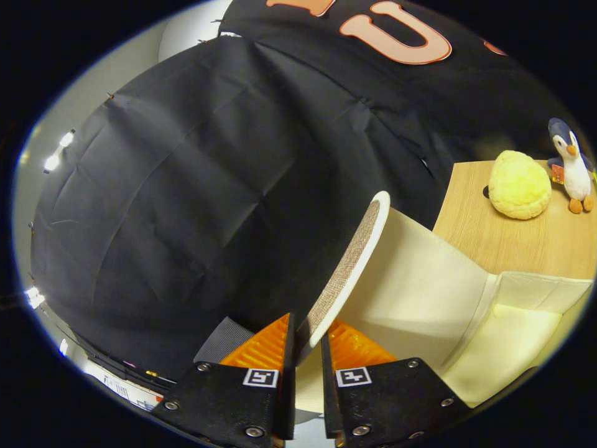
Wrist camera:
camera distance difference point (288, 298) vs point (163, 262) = 18.3 cm.
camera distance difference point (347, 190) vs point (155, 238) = 21.4 cm.
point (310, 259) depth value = 80.4 cm.
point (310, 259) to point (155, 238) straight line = 60.2 cm.
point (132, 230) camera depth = 56.1 cm.
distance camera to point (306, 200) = 76.7 cm.
